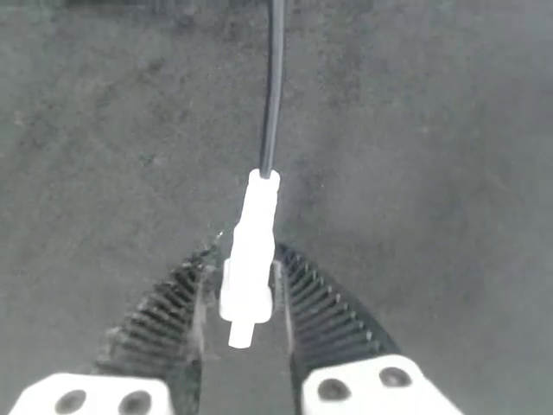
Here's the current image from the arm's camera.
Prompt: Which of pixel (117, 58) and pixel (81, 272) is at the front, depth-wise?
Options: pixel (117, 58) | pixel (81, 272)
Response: pixel (117, 58)

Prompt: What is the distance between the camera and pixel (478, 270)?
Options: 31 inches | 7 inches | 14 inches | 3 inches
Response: 7 inches

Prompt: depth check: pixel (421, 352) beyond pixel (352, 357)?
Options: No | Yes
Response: Yes

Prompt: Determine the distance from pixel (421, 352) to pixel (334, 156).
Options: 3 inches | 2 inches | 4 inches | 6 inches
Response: 4 inches

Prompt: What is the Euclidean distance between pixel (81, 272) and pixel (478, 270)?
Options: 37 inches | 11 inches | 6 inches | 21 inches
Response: 6 inches

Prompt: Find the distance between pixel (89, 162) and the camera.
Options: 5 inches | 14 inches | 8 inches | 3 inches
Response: 5 inches

